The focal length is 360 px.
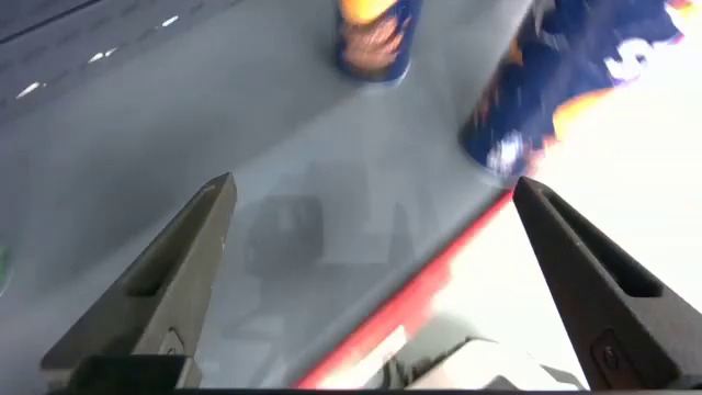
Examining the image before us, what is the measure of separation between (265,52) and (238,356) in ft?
0.813

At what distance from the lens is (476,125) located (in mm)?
263

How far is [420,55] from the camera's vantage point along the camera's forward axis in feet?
1.037

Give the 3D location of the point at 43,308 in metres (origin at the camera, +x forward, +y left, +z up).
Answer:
(0.225, 0.194, -0.066)

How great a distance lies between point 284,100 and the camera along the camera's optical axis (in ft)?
0.962

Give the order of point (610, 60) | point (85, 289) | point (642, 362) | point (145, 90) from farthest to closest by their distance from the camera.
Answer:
1. point (145, 90)
2. point (85, 289)
3. point (610, 60)
4. point (642, 362)

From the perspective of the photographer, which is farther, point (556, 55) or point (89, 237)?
point (89, 237)

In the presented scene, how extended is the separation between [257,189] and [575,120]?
0.210 meters

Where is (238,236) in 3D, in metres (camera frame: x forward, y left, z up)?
(0.246, 0.076, -0.022)

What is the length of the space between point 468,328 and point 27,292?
0.957 feet

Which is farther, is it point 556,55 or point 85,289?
point 85,289

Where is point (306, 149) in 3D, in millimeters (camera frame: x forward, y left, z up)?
(274, 33, 42)

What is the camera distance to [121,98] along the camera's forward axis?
293mm

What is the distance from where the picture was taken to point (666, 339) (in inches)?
2.59

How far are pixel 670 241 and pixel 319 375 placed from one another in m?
0.298

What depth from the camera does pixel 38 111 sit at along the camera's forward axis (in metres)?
0.287

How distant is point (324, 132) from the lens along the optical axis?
0.921 feet

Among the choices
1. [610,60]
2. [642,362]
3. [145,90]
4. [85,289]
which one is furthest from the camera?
[145,90]

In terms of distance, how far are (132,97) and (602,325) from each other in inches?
13.38

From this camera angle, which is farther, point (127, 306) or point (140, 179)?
point (140, 179)

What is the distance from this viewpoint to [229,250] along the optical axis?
0.794 ft

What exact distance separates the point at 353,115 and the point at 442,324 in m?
0.171

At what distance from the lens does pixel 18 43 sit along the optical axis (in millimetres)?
259
